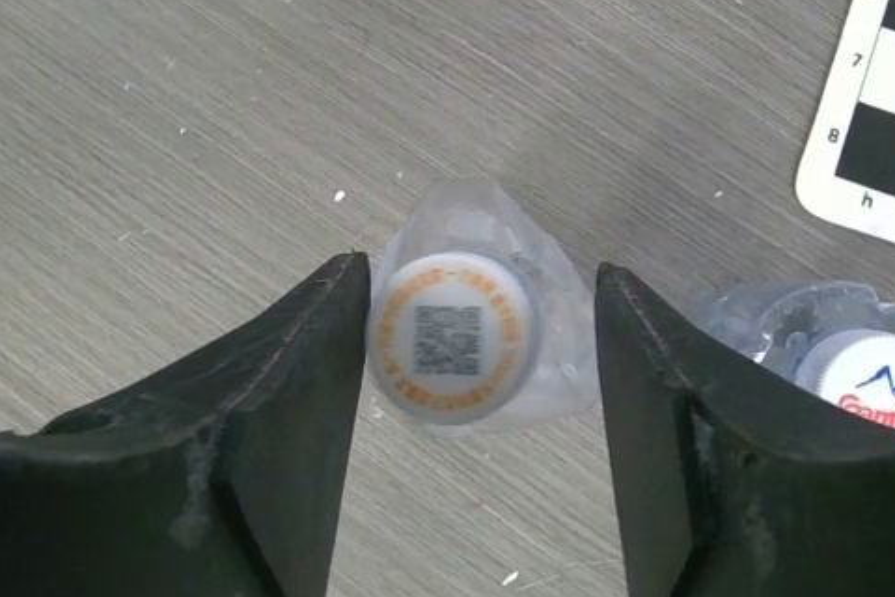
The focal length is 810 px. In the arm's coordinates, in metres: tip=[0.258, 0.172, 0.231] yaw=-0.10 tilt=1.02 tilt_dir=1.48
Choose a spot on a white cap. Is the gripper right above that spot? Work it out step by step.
White cap: at (452, 316)
Going straight down, the gripper lands at: (476, 278)
Error right in the image ≈ -0.003 m
Error up in the image ≈ -0.006 m
Image right, in the arm's axes = (cos(yaw), sin(yaw)) = (cos(-0.10), sin(-0.10)) = (0.995, -0.100)
Image up, in the arm's axes = (-sin(yaw), cos(yaw)) = (0.100, 0.995)
Move = error right · image right + error up · image up = -0.003 · (0.995, -0.100) + (-0.006) · (0.100, 0.995) = (-0.004, -0.006) m
New position = tip + move = (0.258, 0.172) + (-0.004, -0.006) = (0.254, 0.166) m
Length of the move = √((-0.004)² + (-0.006)²) = 0.007 m
Lined up (within 0.02 m)? 0.007 < 0.02, so yes
